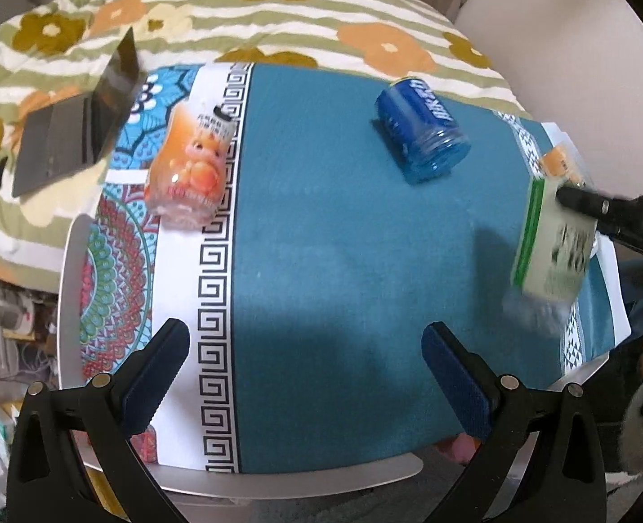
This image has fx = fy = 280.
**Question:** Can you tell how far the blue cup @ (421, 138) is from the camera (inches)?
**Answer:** About 8.4 in from the camera.

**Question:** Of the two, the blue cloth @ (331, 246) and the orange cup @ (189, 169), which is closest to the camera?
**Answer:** The orange cup is the nearer one.

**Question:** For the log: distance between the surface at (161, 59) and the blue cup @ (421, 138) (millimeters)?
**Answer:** Best guess: 647 mm.

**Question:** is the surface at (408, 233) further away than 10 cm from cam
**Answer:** Yes

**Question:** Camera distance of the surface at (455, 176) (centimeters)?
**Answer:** 27.3 cm.

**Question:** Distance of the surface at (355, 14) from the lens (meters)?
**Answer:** Approximately 0.602 m.

